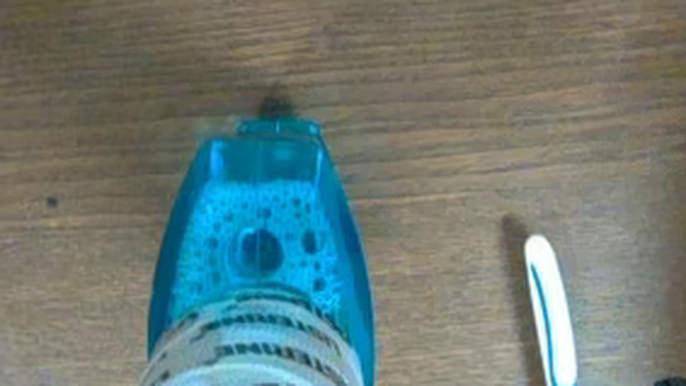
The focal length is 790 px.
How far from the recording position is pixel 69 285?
10.38 inches

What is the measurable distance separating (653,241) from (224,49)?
0.511 ft

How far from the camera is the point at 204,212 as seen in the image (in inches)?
5.05

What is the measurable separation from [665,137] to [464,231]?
0.073 metres

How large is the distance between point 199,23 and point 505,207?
11.8 centimetres

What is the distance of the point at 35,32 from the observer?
25.4cm

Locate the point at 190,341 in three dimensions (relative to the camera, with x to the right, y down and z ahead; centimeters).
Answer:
(-1.9, 1.8, 9.9)

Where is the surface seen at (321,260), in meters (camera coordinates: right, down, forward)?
(-0.004, 0.011, 0.129)

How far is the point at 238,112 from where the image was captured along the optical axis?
259 millimetres

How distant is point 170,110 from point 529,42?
120mm

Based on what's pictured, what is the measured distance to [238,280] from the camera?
0.126 metres

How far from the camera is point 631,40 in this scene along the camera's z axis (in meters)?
0.259

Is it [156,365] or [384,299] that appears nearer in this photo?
[156,365]

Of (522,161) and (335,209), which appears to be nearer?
(335,209)

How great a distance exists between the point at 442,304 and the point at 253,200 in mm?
151

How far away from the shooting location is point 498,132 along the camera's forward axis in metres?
0.261

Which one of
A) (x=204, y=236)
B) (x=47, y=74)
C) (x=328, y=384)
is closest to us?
(x=328, y=384)

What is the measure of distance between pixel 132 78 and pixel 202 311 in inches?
6.40

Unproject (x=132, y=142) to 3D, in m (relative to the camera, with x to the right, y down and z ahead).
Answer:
(-0.070, -0.017, 0.259)

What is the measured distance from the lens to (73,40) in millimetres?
255

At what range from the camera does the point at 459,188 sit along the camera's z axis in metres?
0.263

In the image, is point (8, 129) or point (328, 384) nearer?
point (328, 384)

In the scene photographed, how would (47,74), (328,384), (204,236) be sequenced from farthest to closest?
(47,74) > (204,236) > (328,384)
